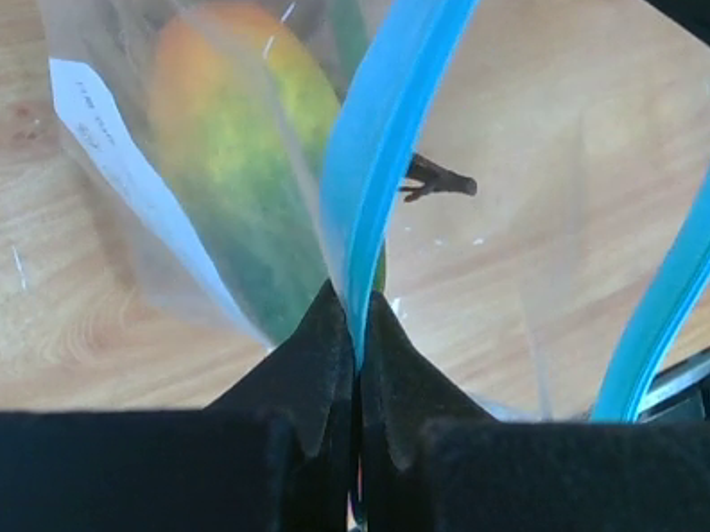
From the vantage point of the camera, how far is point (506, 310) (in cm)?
42.8

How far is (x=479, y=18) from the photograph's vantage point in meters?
0.383

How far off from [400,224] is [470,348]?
9.1 cm

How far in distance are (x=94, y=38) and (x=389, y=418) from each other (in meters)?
0.301

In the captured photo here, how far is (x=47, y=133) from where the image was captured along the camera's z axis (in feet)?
1.056

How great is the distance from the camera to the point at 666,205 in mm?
454

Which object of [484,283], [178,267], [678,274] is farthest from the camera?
[484,283]

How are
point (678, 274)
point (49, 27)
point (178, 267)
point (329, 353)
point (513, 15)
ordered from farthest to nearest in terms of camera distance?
point (513, 15), point (178, 267), point (49, 27), point (678, 274), point (329, 353)

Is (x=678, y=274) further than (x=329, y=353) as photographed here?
Yes

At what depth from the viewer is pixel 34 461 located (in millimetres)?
34

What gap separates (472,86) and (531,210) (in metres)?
0.084

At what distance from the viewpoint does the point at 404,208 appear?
15.42 inches

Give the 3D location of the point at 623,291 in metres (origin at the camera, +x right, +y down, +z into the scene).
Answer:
(0.175, 0.016, 0.457)

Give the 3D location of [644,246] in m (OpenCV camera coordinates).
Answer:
(0.189, -0.013, 0.455)

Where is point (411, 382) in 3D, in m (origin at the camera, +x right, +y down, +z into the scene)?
(0.007, 0.015, 0.094)

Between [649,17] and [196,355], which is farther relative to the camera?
[649,17]

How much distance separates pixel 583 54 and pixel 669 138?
87 millimetres

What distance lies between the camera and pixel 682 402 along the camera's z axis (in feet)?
1.627

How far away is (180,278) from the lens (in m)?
0.357

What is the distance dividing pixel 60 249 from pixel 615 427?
33.7 centimetres

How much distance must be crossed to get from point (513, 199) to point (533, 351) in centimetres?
9.8

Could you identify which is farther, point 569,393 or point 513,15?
point 569,393

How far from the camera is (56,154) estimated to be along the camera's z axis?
1.068ft
